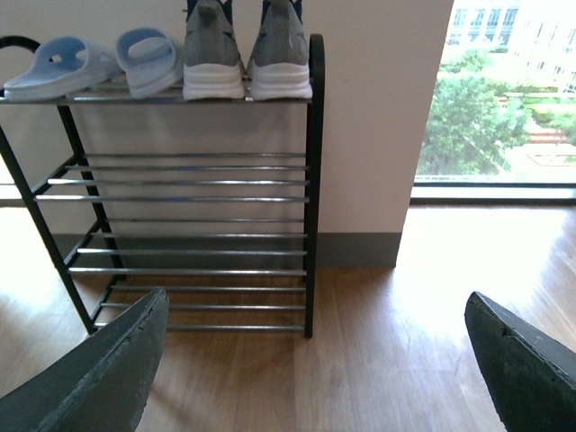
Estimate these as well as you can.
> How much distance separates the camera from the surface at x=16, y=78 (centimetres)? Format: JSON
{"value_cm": 49.4}
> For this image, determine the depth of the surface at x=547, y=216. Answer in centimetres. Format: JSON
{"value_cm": 115.9}
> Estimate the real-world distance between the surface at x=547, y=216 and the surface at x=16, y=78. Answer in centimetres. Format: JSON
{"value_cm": 140.6}
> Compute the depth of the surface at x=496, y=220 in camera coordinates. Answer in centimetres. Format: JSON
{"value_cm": 114.1}
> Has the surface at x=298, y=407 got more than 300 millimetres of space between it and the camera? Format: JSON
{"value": true}
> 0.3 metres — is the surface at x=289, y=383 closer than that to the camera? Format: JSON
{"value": false}
